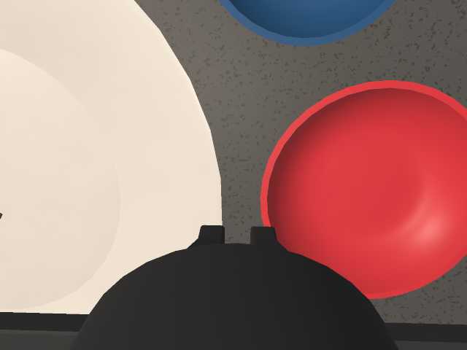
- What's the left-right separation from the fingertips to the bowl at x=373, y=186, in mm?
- 66 mm to the right
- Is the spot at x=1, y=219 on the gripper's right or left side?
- left
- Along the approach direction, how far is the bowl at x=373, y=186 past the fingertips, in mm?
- about 47 mm
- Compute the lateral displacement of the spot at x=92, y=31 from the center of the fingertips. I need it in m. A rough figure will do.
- 0.06 m to the left
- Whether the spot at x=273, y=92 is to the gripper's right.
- yes
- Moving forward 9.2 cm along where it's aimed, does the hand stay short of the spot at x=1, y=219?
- no
